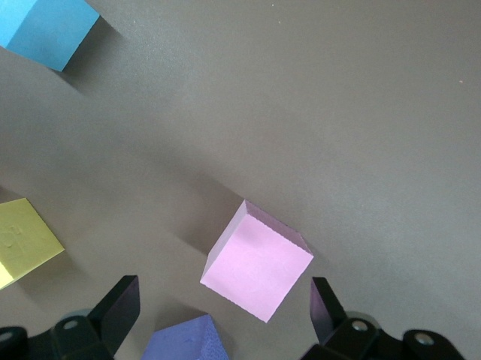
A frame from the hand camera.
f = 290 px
(1) Is it an upward or downward move in the gripper's image to point at the purple block at 189,340?
Solution: Down.
(2) Could you tell me the side and height adjustment to line the gripper up with the yellow block at 28,244 in cm?
Solution: Left 17.0 centimetres, up 0.4 centimetres.
(3) Advance the TCP 20 centimetres along its approach direction: would it remain short of the purple block at 189,340?
Solution: No.
